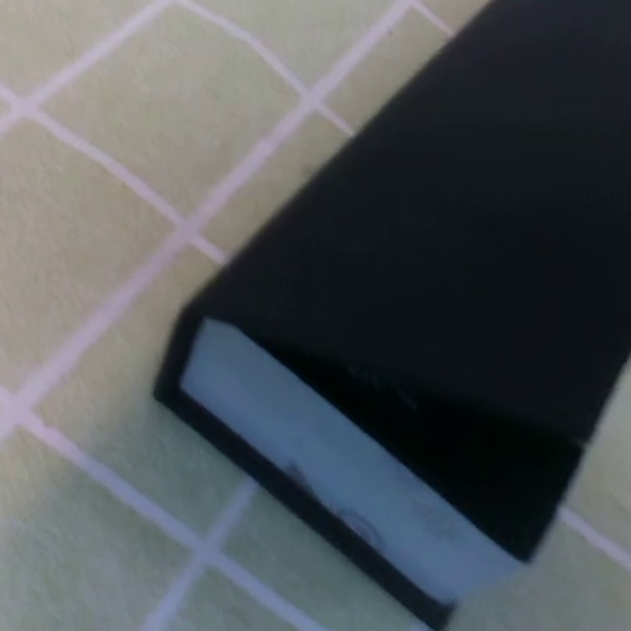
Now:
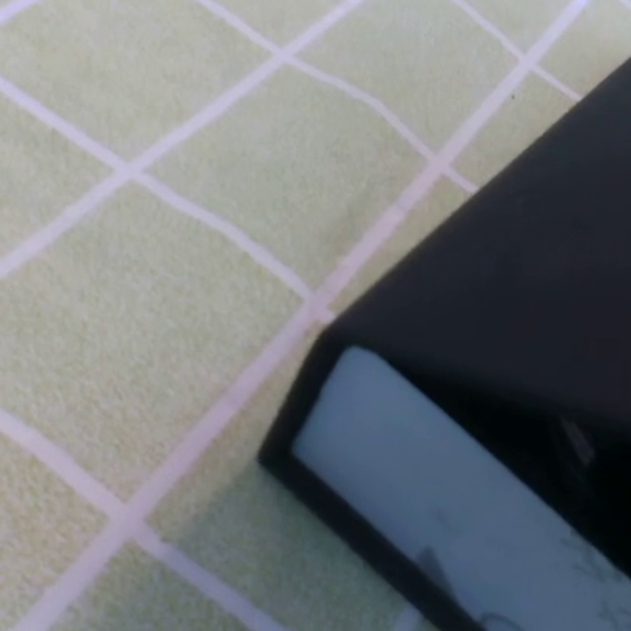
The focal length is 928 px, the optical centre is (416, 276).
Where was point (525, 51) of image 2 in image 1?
out of view
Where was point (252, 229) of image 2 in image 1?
[132, 162]
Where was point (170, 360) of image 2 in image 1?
[54, 277]
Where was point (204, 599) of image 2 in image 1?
[75, 468]
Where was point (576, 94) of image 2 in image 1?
[450, 30]
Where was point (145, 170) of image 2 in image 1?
[38, 106]
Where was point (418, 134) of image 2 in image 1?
[294, 72]
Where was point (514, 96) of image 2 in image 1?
[390, 33]
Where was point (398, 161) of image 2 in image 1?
[273, 97]
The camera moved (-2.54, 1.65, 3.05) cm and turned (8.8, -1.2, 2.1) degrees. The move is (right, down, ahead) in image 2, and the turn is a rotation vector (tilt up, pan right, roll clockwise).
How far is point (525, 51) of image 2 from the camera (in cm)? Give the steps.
Same point in image 1: out of view, so can't triangulate
Depth: about 22.2 cm
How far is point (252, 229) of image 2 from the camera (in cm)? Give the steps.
Same point in image 1: (132, 162)
Lens distortion: small
Corrected for the turn = (132, 162) rotated by (-8.8, 1.2, -2.1) degrees = (153, 315)
Disparity in x = 153 - 252 = -99 px
Pixels from centre = 153 - 416 = -263 px
Depth = (focal length * move right - pixels from centre * move ahead) / disparity = (928 * (-2.54) - (-263) * 3.05) / (-99) = (-2357.12 - (-802.15)) / (-99) = -1554.97 / (-99) = 15.7 cm
